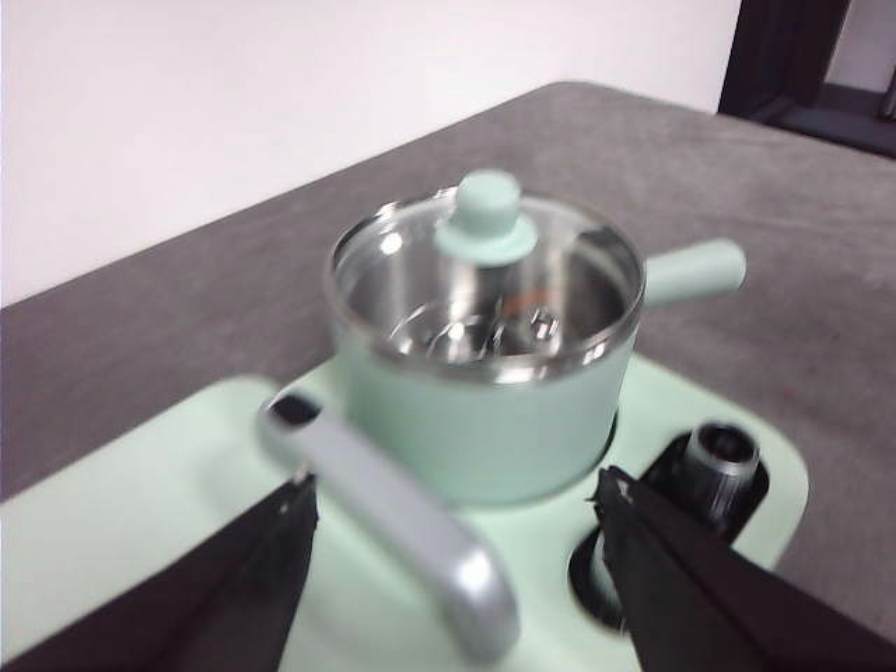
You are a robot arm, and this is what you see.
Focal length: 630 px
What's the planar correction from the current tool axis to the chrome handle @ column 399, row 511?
2.2 cm to the left, 7.0 cm down
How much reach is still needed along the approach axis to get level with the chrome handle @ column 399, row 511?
9.0 cm
